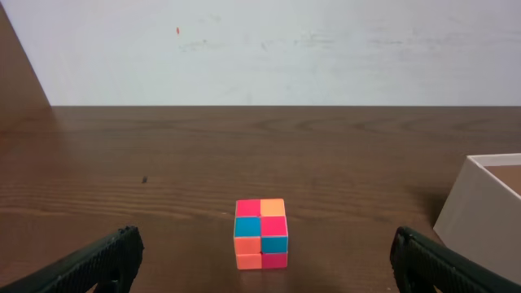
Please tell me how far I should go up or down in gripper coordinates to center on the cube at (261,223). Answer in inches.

down 4.1 in

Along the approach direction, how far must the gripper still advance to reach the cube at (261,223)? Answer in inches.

4.9 in

